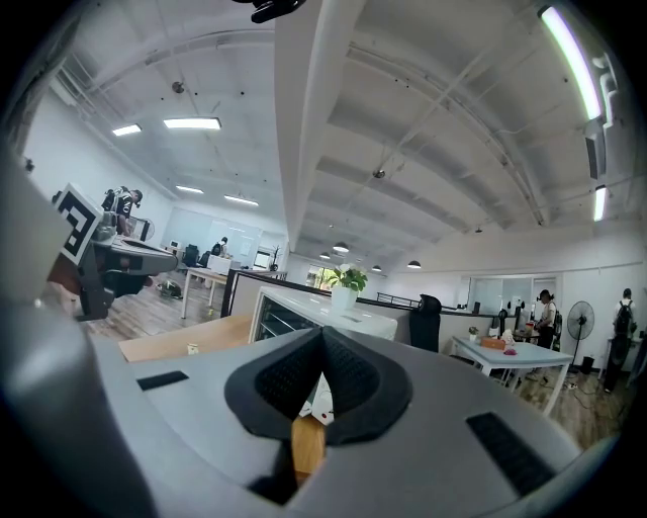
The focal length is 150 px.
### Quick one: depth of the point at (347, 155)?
About 293.9 cm.

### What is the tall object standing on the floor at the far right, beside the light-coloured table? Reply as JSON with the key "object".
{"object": "pedestal fan"}

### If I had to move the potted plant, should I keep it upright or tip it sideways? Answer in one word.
Upright

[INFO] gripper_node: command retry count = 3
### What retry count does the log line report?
The log line reports a retry count of 3.

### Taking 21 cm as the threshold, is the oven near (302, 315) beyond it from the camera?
Yes.

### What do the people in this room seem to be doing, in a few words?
Working in an open workspace

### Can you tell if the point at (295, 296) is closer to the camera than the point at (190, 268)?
Yes.

